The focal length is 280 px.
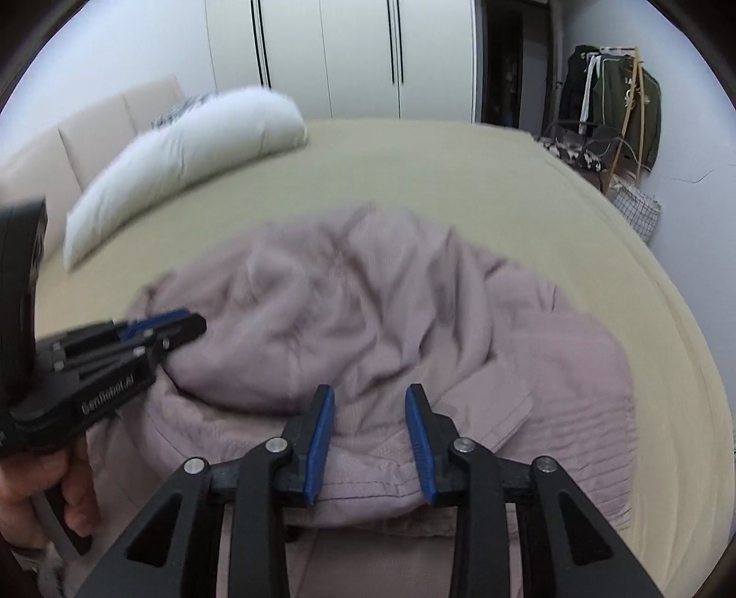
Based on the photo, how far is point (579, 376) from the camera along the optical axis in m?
0.150

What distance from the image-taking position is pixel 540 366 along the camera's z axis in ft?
0.531

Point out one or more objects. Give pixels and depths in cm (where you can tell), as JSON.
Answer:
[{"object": "white pillow", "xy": [184, 152], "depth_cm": 53.3}, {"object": "clothes rack", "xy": [630, 105]}]

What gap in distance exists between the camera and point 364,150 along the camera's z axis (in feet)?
2.303

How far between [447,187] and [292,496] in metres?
0.573

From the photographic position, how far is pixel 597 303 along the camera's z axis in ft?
0.919

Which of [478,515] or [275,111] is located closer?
[478,515]

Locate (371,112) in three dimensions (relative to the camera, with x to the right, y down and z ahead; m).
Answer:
(0.042, -1.379, 1.516)

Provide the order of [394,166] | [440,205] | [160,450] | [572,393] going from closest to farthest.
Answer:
[160,450]
[572,393]
[440,205]
[394,166]

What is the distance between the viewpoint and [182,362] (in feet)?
0.418

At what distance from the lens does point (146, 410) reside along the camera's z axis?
0.367 ft

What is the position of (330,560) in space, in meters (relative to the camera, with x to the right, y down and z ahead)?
(-0.020, 0.134, 0.112)

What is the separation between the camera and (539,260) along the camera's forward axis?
1.135 feet

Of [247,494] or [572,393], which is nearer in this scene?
[247,494]

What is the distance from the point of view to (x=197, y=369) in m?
0.126

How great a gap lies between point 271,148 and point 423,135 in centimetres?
50.7

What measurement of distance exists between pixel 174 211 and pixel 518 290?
0.762m

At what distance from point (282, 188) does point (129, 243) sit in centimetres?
42.0
